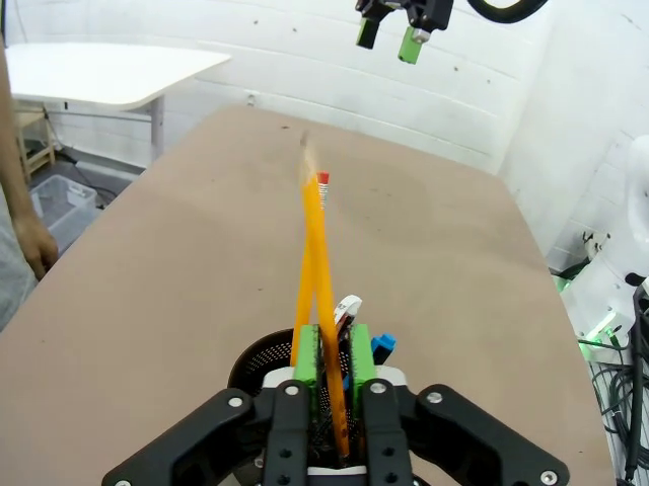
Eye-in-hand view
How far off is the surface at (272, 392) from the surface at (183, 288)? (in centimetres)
roughly 23.8 centimetres
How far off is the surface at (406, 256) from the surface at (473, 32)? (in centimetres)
roughly 132.7 centimetres
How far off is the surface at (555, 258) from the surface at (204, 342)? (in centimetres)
roughly 212.9 centimetres
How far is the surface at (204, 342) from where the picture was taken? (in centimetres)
roughly 27.8 centimetres
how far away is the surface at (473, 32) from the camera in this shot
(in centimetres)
roughly 124.7 centimetres
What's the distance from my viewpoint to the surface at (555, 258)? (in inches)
roughly 72.7 inches
